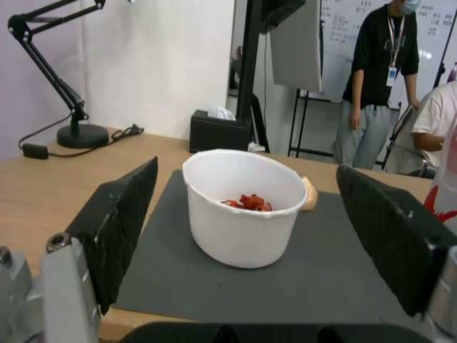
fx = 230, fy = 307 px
how wide would u say the bowl near <238, 233> is
Answer: 18.6 cm.
Guess how far the bowl near <238, 233> is from the lens.
Answer: 34.7 cm.
